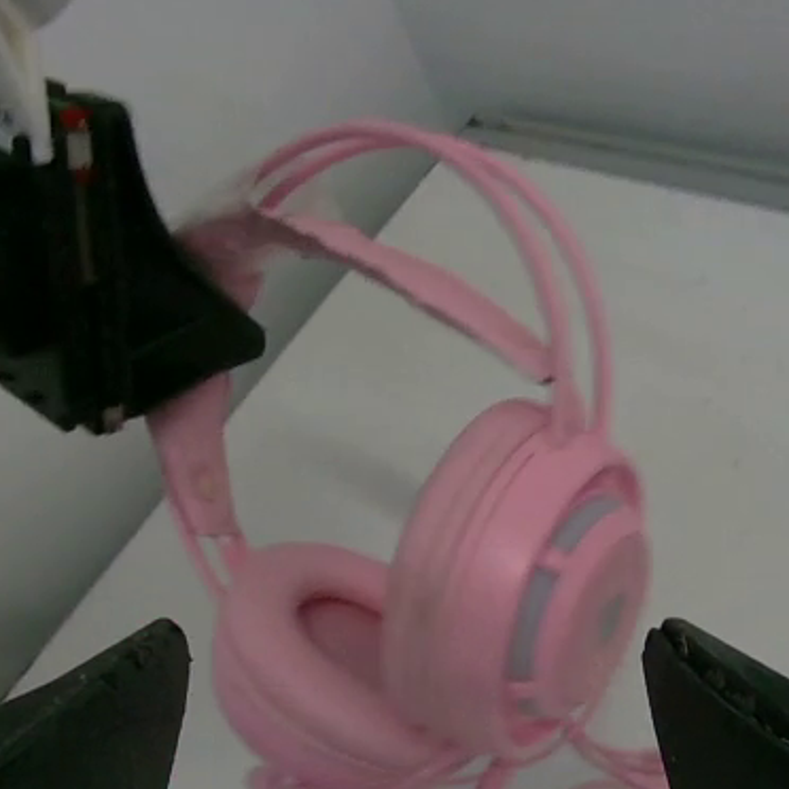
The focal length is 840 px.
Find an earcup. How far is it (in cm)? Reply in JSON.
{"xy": [314, 713], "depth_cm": 24.8}
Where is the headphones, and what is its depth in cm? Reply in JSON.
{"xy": [507, 597], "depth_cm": 21.1}
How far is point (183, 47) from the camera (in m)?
0.691
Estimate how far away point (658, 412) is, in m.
0.569
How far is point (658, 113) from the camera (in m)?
0.707
